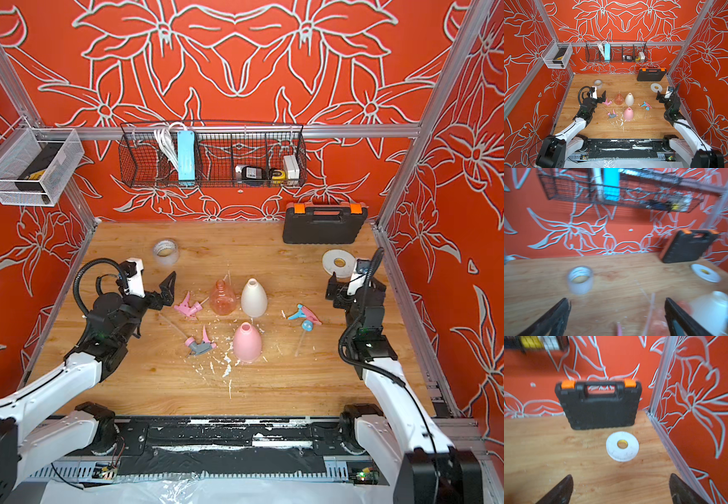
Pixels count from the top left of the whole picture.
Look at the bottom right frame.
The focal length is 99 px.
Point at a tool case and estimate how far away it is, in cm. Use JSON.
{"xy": [598, 408], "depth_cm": 34.9}
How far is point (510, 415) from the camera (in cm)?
48.3
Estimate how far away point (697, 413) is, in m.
0.311
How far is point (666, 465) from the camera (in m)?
0.330
